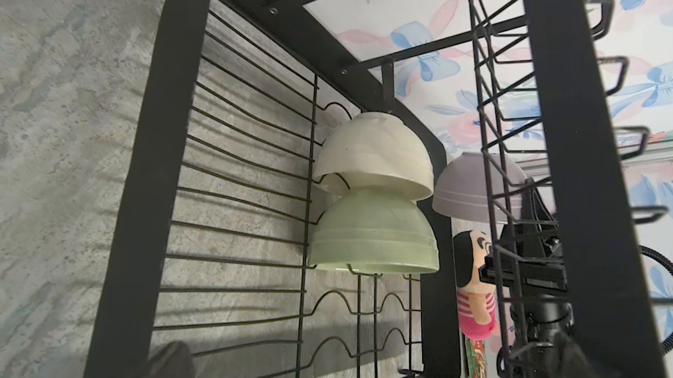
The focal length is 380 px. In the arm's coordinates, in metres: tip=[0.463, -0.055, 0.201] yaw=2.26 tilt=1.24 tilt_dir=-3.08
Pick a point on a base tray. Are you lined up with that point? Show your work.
Base tray: pixel (137, 173)
Where the gripper would land if lowered vertically: (43, 336)
Gap right in the image ≈ 0.004 m
Gap up in the image ≈ 0.071 m
Image right, in the arm's axes = (cos(yaw), sin(yaw)) = (cos(2.26), sin(2.26)) = (-0.636, 0.772)
Image up, in the arm's axes = (-sin(yaw), cos(yaw)) = (-0.772, -0.636)
Move = gap right × image right + gap up × image up = 0.004 × (-0.636, 0.772) + 0.071 × (-0.772, -0.636) = (-0.057, -0.042) m
Target = tip + move = (0.463, -0.055) + (-0.057, -0.042) = (0.406, -0.097) m
Distance to move = √((-0.057)² + (-0.042)²) = 0.071 m
Lined up (within 0.02 m)? 0.071 ≥ 0.02, so no
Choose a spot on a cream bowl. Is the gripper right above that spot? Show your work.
Cream bowl: pixel (375, 148)
Where the gripper would land if lowered vertically: (43, 336)
Gap right in the image ≈ 0.153 m
Gap up in the image ≈ 0.124 m
Image right, in the arm's axes = (cos(yaw), sin(yaw)) = (cos(2.26), sin(2.26)) = (-0.636, 0.772)
Image up, in the arm's axes = (-sin(yaw), cos(yaw)) = (-0.772, -0.636)
Move = gap right × image right + gap up × image up = 0.153 × (-0.636, 0.772) + 0.124 × (-0.772, -0.636) = (-0.193, 0.039) m
Target = tip + move = (0.463, -0.055) + (-0.193, 0.039) = (0.270, -0.016) m
Distance to move = √((-0.193)² + 0.039²) = 0.197 m
Lined up (within 0.02 m)? 0.197 ≥ 0.02, so no
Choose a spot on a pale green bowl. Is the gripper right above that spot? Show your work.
Pale green bowl: pixel (370, 233)
Where the gripper would land if lowered vertically: (43, 336)
Gap right in the image ≈ 0.153 m
Gap up in the image ≈ 0.062 m
Image right, in the arm's axes = (cos(yaw), sin(yaw)) = (cos(2.26), sin(2.26)) = (-0.636, 0.772)
Image up, in the arm's axes = (-sin(yaw), cos(yaw)) = (-0.772, -0.636)
Move = gap right × image right + gap up × image up = 0.153 × (-0.636, 0.772) + 0.062 × (-0.772, -0.636) = (-0.145, 0.079) m
Target = tip + move = (0.463, -0.055) + (-0.145, 0.079) = (0.318, 0.024) m
Distance to move = √((-0.145)² + 0.079²) = 0.165 m
Lined up (within 0.02 m)? 0.165 ≥ 0.02, so no
